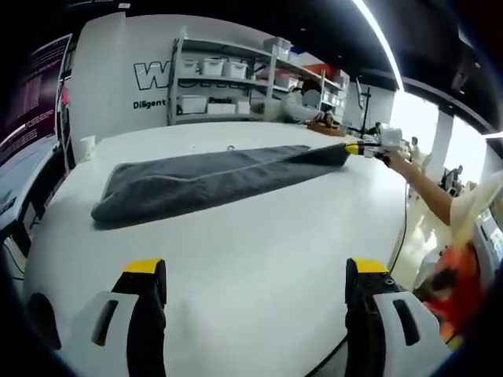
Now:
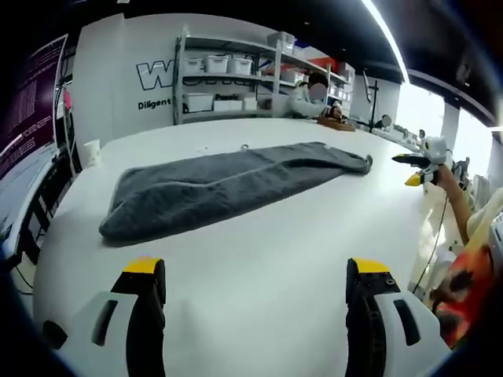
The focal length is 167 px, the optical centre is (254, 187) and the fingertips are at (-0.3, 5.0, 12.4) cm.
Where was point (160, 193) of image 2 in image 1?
[149, 184]
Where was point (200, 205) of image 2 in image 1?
[182, 196]
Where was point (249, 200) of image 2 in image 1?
[227, 194]
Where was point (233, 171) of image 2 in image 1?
[216, 169]
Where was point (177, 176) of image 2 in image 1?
[164, 171]
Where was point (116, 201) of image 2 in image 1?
[109, 191]
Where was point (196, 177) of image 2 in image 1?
[182, 172]
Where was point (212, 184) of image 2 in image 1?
[195, 179]
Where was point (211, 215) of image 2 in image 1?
[191, 205]
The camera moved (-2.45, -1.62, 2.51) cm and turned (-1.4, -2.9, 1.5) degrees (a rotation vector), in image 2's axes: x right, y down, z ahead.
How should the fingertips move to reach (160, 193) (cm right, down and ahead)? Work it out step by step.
Match in image 1: (149, 184)
Lens distortion: too large to triangulate
Depth by eye ≈ 22.9 cm
Right of the camera ≈ -14.5 cm
Down from the camera ≈ 0.9 cm
From the fingertips = (right, down, depth) - fingertips = (-14.5, 0.9, 22.9) - (-0.3, 5.0, 12.4) = (-14.2, -4.1, 10.5) cm
Between the fingers? no
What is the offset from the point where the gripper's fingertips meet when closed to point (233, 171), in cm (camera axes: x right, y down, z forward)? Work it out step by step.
Match in image 1: (216, 169)
Lens distortion: small
Corrected for the turn = (216, 169) rotated by (1.4, 2.9, -1.5) degrees = (224, 166)
Disparity in x = 224 - 233 = -9 px, too small to triangulate
Depth by eye ≈ 35.2 cm
Right of the camera = (x - centre x) * depth / focal length = (233 - 254) * 35.2 / 167 = -4.4 cm
Down from the camera = (y - centre y) * depth / focal length = (171 - 187) * 35.2 / 167 = -3.4 cm
From the fingertips = (right, down, depth) - fingertips = (-4.4, -3.4, 35.2) - (-0.3, 5.0, 12.4) = (-4.1, -8.4, 22.8) cm
Between the fingers? no
